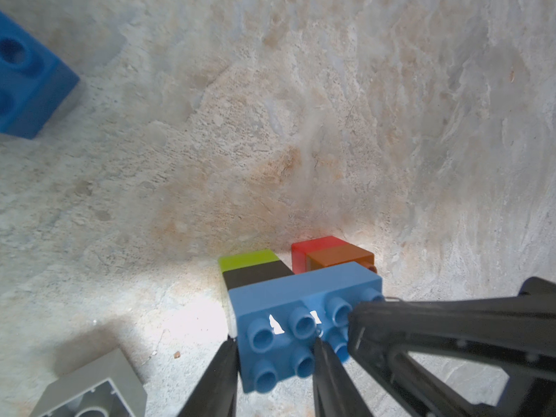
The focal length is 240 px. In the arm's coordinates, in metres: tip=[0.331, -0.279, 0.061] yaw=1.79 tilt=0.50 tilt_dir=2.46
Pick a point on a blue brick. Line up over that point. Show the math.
Blue brick: pixel (10, 82)
Going straight down, the gripper lands at: (277, 350)
Gap right in the image ≈ -0.081 m
Gap up in the image ≈ 0.094 m
Image right, in the arm's axes = (cos(yaw), sin(yaw)) = (cos(1.79), sin(1.79)) = (-0.217, 0.976)
Image up, in the arm's axes = (-sin(yaw), cos(yaw)) = (-0.976, -0.217)
Move = gap right × image right + gap up × image up = -0.081 × (-0.217, 0.976) + 0.094 × (-0.976, -0.217) = (-0.074, -0.099) m
New position = tip + move = (0.331, -0.279) + (-0.074, -0.099) = (0.257, -0.378) m
Distance to move = √((-0.074)² + (-0.099)²) = 0.124 m
Lined up before the move (within 0.02 m)? 0.124 ≥ 0.02, so no
